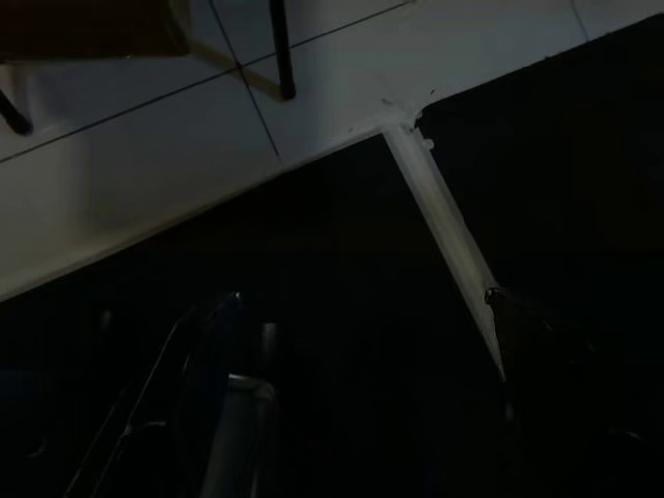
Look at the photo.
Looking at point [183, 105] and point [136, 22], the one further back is point [183, 105].
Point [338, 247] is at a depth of seventy centimetres.
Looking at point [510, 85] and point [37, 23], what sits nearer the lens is point [37, 23].
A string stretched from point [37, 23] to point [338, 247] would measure fifty-three centimetres.
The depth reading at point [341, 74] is seventy-two centimetres.
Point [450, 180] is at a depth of seventy-two centimetres.
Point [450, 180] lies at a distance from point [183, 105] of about forty-seven centimetres.
